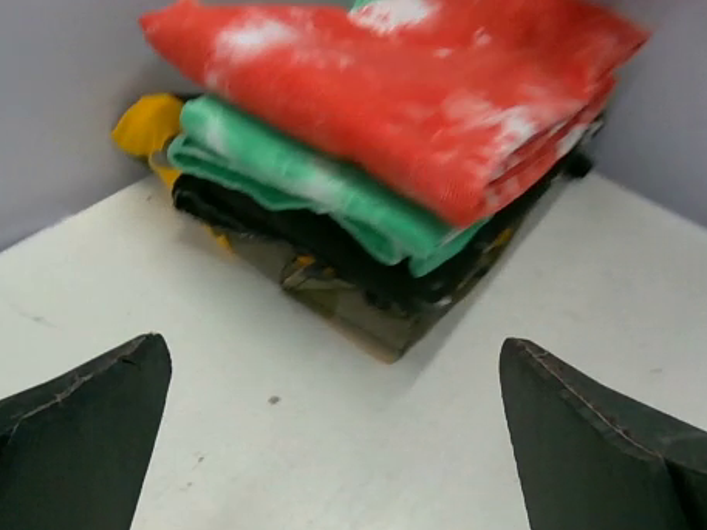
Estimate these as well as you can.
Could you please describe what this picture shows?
The picture shows a stack of folded, colourful fabric on a white surface in a corner, with two dark gripper fingers in the foreground.

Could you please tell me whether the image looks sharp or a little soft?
The image looks a little soft and blurry.

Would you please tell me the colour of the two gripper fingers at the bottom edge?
The gripper fingers are dark grey, close to black.

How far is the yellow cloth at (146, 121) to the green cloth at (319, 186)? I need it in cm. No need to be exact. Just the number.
18

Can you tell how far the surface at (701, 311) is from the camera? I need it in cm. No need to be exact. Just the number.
46

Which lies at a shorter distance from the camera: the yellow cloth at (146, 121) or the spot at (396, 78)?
spot at (396, 78)

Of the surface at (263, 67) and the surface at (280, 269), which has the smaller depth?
surface at (263, 67)

